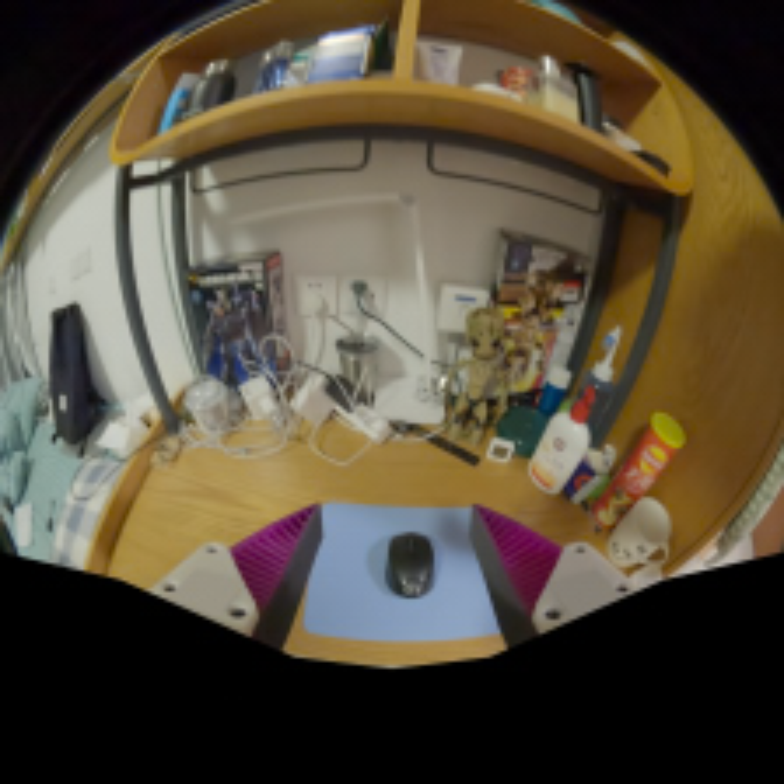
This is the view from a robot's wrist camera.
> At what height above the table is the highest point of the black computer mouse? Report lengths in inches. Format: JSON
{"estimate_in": 1.9}
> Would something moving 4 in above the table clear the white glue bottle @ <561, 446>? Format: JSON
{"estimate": false}
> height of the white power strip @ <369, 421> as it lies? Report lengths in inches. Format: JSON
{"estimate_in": 1.6}
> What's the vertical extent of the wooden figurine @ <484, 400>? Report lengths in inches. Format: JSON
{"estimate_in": 8.8}
